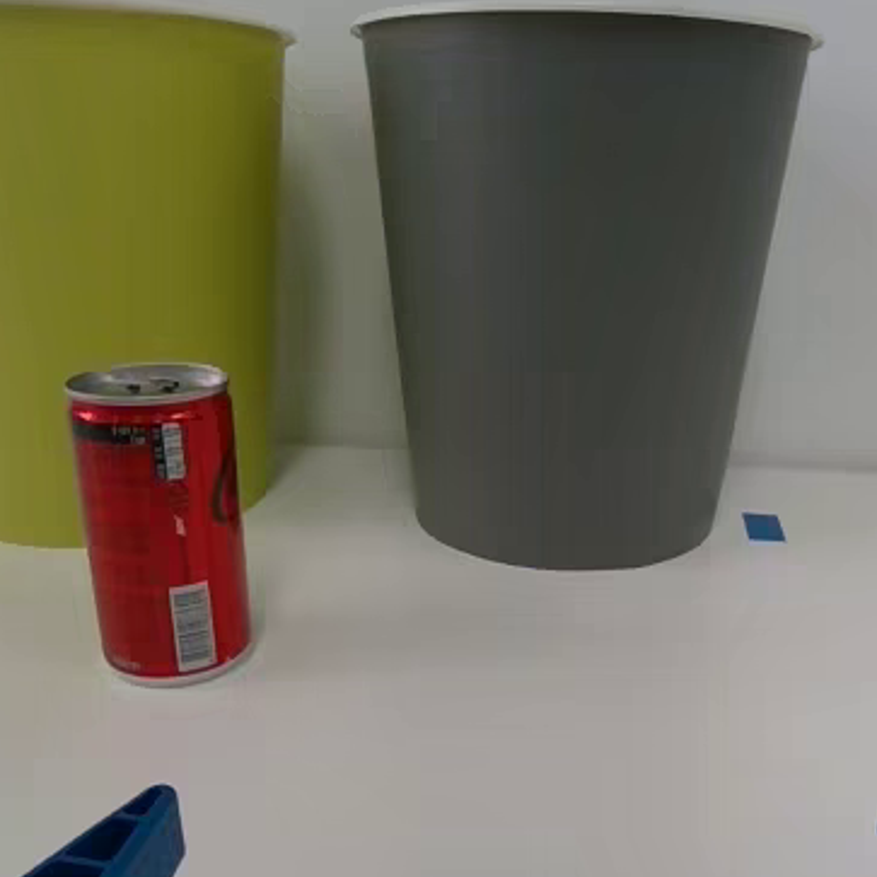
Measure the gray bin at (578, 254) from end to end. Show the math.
Real size ≈ 22.6 cm
Opposite edges: (585, 8), (585, 566)
Size in pixels = 566 − 8 = 558 px
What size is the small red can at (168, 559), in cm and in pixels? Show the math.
Real size ≈ 11.1 cm
Opposite edges: (144, 365), (184, 682)
Size in pixels = √((184 − 144)² + (682 − 365)²) = 320 px
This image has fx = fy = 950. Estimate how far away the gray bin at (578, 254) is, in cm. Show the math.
Distance from the camera = focal length × real size ÷ size in pixels = 950 × 22.6 ÷ 558 = 38.5 cm
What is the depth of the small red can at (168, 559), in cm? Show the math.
Distance from the camera = focal length × real size ÷ size in pixels = 950 × 11.1 ÷ 320 = 33.0 cm
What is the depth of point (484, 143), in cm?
36.1
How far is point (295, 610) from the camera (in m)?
0.391
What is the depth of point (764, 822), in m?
0.279
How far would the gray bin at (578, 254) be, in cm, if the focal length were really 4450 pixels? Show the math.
Distance from the camera = focal length × real size ÷ size in pixels = 4450 × 22.6 ÷ 558 = 180.2 cm
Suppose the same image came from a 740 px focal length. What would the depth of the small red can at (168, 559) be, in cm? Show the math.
Distance from the camera = focal length × real size ÷ size in pixels = 740 × 11.1 ÷ 320 = 25.7 cm
